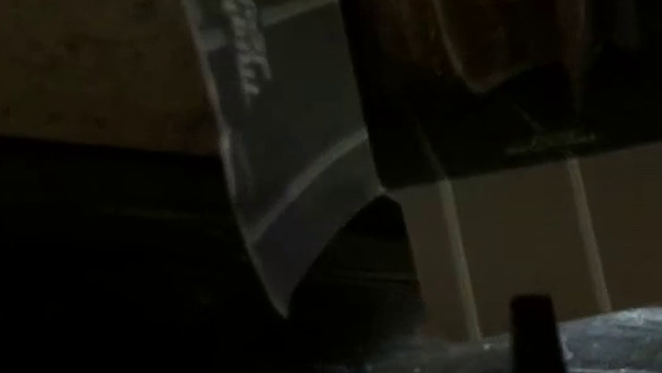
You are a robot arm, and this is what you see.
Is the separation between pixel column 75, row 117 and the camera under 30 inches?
yes
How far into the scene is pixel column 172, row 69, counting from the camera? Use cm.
approximately 31.9 centimetres
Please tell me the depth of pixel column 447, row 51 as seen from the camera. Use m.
approximately 0.259 metres
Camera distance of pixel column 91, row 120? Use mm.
approximately 323 millimetres
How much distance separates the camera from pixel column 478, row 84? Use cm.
approximately 25.9 centimetres
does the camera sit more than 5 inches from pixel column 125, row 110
yes
